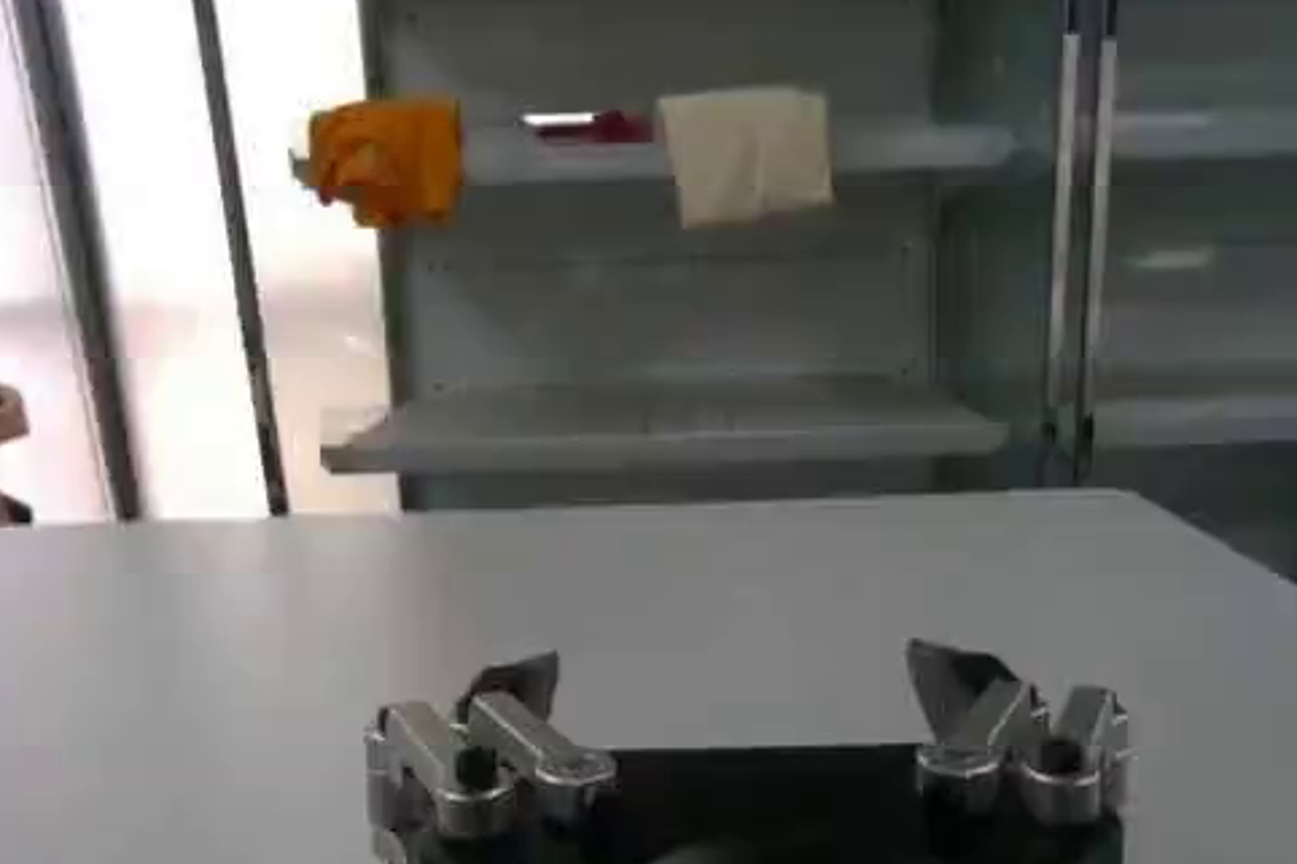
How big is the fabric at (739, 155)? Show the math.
Actual size ~ 18.6 cm
Opposite edges: (674, 163), (826, 146)
Apparent size = sqrt((826 - 674)**2 + (163 - 146)**2) = 153 px
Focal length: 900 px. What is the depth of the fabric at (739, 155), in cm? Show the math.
Distance from the camera = focal length * actual size / apparent size = 900 * 18.6 / 153 = 109.4 cm
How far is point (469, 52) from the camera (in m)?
1.43
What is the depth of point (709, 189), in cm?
108.6
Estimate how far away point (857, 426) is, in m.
1.18
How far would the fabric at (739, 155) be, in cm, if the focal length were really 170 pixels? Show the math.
Distance from the camera = focal length * actual size / apparent size = 170 * 18.6 / 153 = 20.7 cm
